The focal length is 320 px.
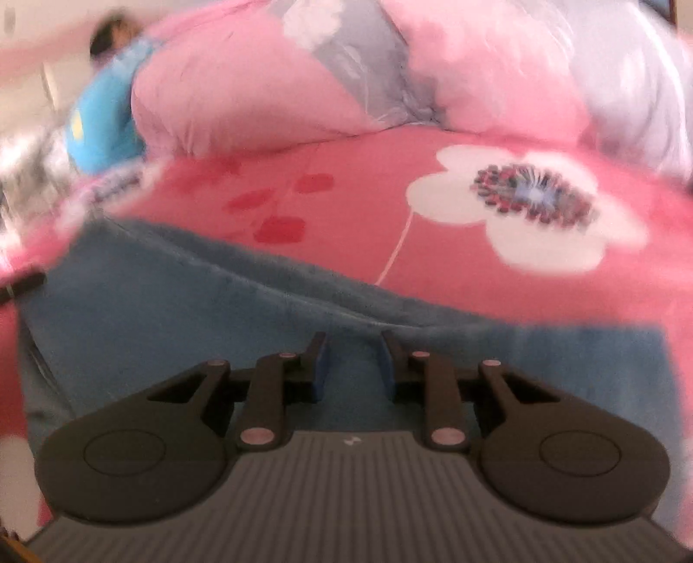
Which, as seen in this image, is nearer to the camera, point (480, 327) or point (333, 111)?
point (480, 327)

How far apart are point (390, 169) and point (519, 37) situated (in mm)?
224

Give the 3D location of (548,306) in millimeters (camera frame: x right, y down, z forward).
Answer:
(118, 24, 169)

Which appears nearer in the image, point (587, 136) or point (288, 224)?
point (288, 224)

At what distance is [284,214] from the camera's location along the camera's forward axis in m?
0.301

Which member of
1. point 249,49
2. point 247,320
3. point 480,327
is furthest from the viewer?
point 249,49

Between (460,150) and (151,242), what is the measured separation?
35.1 cm

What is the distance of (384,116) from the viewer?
1.373 ft

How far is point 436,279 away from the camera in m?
0.204

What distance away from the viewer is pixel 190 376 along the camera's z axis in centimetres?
7.7

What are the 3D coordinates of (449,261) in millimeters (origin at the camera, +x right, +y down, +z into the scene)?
(67, -4, 217)

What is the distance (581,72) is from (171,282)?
44.8 cm

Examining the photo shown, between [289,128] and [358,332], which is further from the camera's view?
[289,128]

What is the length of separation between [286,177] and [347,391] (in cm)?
29.8

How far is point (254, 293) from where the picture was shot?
0.595ft

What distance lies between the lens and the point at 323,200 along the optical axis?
31.0 cm

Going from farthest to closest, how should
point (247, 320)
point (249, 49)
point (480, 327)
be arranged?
point (249, 49) → point (247, 320) → point (480, 327)

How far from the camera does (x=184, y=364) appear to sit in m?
0.144

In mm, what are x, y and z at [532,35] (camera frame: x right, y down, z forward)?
(200, -258, 248)

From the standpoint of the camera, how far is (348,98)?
38.4 cm

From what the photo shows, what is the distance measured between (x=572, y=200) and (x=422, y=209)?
0.161m

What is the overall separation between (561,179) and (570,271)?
171 mm

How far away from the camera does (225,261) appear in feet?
0.674
